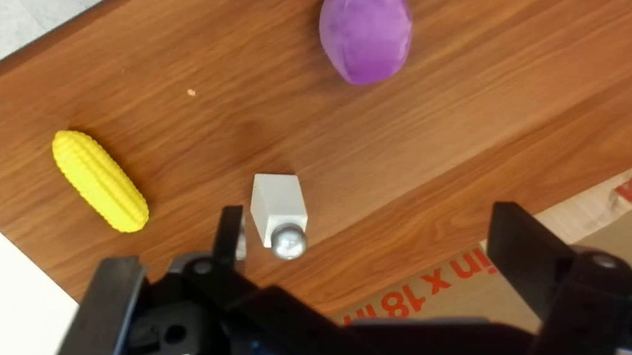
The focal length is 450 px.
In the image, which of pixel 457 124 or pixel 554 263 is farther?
pixel 457 124

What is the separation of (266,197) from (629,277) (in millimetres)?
243

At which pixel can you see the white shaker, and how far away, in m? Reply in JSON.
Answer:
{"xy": [277, 206], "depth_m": 0.325}

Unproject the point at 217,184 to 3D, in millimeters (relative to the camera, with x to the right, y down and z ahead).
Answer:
(-79, 6, 358)

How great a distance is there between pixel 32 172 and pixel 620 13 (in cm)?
45.9

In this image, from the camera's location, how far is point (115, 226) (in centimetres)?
32.7

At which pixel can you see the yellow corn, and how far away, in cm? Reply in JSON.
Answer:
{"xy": [101, 180], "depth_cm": 30.5}

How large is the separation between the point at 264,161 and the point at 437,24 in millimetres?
165

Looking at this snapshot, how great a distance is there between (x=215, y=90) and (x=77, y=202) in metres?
0.139

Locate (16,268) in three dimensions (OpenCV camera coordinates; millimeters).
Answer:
(-746, 228, 1088)

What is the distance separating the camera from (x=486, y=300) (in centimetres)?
43.8

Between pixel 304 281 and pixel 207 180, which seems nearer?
pixel 207 180

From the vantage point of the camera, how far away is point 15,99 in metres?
0.293

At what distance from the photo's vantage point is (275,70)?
324mm

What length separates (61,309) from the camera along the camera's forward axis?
117.6 centimetres

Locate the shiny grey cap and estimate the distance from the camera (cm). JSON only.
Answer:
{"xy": [288, 241], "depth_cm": 31.0}

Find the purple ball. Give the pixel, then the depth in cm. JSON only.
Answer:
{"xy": [366, 29], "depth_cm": 26.8}

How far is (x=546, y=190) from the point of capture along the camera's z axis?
17.05 inches

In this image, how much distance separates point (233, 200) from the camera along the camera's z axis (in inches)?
14.47

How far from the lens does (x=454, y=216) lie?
42.7cm

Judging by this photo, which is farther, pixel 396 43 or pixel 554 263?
pixel 396 43
